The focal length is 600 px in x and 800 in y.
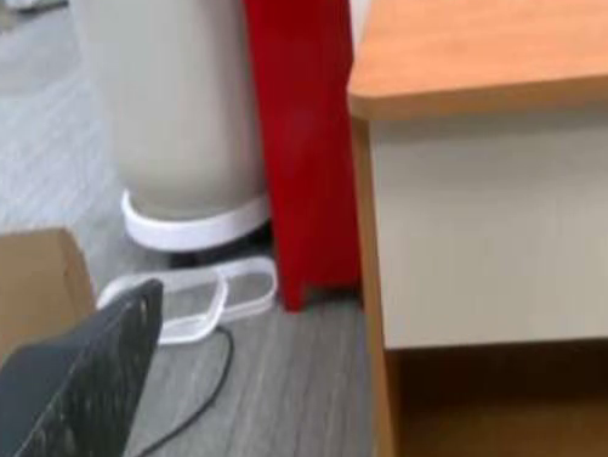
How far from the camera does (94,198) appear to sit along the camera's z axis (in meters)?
1.55

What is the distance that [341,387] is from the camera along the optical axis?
889 mm

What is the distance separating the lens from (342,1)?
88.0 centimetres

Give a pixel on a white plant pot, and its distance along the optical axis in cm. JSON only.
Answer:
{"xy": [165, 67], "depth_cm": 103.3}

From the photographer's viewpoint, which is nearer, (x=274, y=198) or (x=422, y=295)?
(x=422, y=295)

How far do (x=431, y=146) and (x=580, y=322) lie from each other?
16.2 cm

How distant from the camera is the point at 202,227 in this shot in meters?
1.15

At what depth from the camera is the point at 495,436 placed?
677mm

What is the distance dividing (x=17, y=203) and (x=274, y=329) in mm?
923

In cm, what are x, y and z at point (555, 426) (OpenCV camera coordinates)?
(29.8, 17.5, 67.2)

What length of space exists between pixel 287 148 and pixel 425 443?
433 mm

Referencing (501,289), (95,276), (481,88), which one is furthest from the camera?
(95,276)

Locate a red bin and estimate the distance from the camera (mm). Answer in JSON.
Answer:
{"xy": [296, 67], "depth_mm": 918}

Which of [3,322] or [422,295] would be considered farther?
[3,322]

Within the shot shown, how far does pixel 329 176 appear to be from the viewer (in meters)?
0.98

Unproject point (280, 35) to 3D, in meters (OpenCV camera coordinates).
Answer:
(-0.032, -0.213, 0.905)

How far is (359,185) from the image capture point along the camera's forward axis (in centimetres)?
42.7

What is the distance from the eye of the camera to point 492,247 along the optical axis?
428 millimetres

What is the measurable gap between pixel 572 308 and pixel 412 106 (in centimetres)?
17.6
